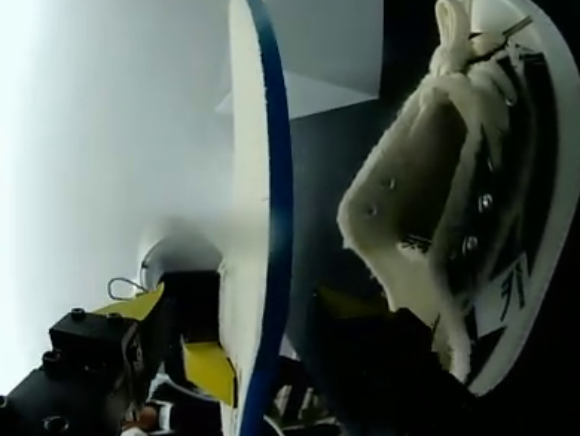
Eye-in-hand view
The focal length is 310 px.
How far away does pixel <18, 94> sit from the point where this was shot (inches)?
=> approx. 41.2 in
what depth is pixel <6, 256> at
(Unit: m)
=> approx. 1.151 m
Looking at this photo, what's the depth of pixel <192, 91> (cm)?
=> approx. 135.2 cm
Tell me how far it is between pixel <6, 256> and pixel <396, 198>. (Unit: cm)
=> approx. 183.7 cm
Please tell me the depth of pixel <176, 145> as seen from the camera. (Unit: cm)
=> approx. 138.2 cm
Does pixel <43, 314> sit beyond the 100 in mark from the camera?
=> no
